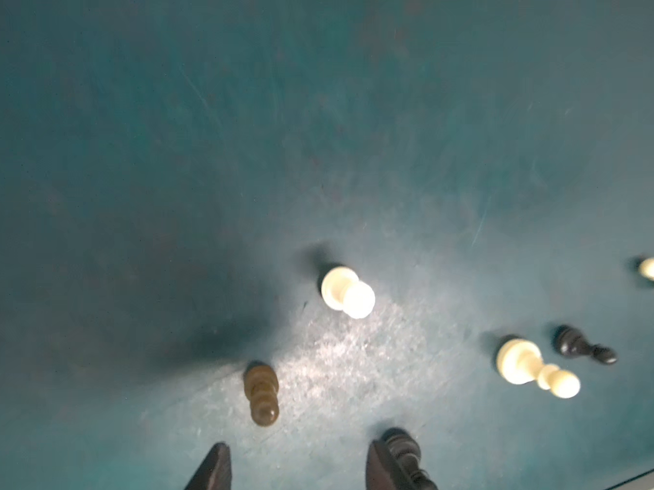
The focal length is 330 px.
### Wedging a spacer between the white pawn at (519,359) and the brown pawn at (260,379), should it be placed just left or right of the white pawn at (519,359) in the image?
Left

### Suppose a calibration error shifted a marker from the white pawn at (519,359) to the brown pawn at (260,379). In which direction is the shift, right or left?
Left

